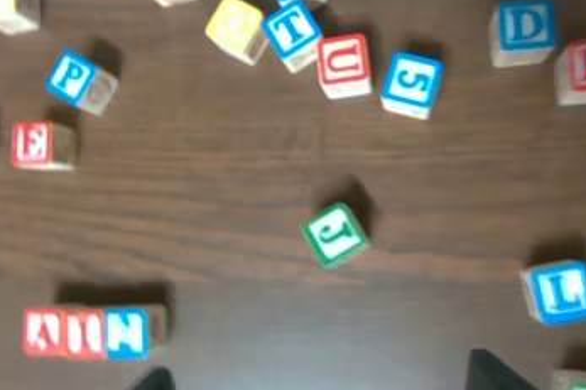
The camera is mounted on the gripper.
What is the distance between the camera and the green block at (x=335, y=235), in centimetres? ~33.3 centimetres
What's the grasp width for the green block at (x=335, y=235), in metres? ~0.031 metres
